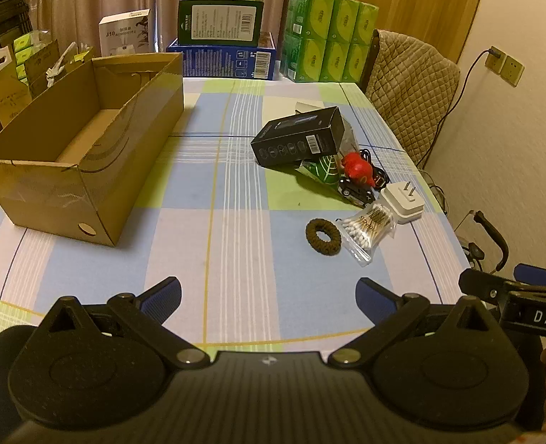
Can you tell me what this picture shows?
A white table holds a large cardboard box on the left and a cluster of small items on the right, with more boxes behind it and dark gripper parts in the foreground.
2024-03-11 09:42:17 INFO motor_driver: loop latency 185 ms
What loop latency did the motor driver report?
185 ms
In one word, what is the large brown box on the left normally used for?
Storage
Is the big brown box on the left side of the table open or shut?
The big brown box is open.
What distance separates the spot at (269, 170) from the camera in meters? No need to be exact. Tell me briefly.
It's about 0.41m away.
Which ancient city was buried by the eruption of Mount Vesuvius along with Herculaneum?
Pompeii
